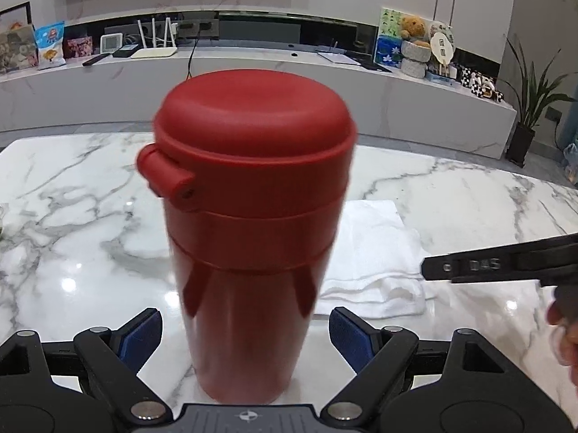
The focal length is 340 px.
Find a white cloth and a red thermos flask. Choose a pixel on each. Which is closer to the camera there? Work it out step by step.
White cloth: at (374, 277), depth ≈ 24.5 cm
Red thermos flask: at (249, 157), depth ≈ 7.3 cm
Depths: 7.3 < 24.5
Answer: red thermos flask
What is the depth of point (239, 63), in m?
1.192
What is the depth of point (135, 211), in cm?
31.0
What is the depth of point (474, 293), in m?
0.244
